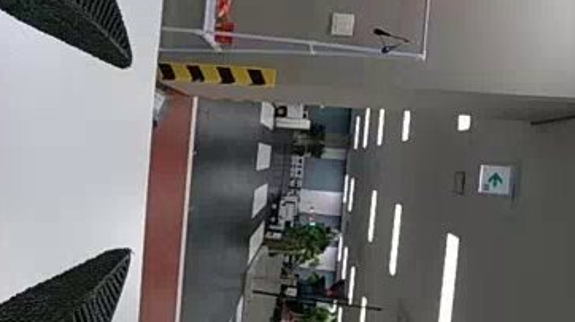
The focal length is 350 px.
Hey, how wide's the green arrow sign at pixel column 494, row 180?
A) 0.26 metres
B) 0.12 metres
A)
